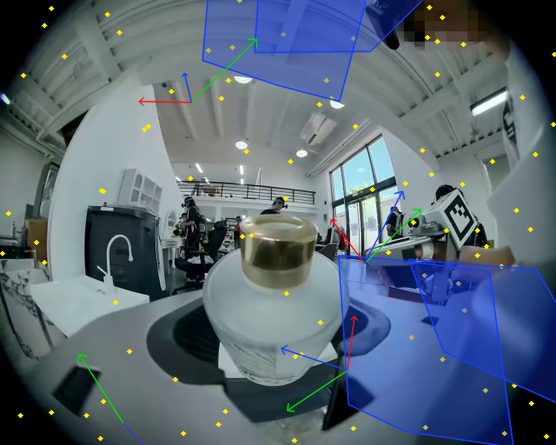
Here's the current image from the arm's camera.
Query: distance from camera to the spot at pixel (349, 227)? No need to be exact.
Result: About 5.0 metres from the camera.
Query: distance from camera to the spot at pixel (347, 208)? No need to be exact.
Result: It's about 5.1 metres away.
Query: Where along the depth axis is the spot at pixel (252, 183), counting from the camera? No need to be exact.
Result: Depth: 6.5 metres.
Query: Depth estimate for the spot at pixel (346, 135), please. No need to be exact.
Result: It's about 4.0 metres away.
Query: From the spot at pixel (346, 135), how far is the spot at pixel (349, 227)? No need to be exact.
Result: approx 3.6 metres
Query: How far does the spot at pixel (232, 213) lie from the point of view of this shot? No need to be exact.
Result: I'd estimate 6.1 metres.
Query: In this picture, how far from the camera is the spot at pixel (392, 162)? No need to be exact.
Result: It's about 2.8 metres away.
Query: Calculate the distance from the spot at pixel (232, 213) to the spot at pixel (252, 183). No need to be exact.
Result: Straight line: 1.8 metres.
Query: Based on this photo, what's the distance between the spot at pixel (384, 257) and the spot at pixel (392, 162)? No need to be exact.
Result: 4.5 metres
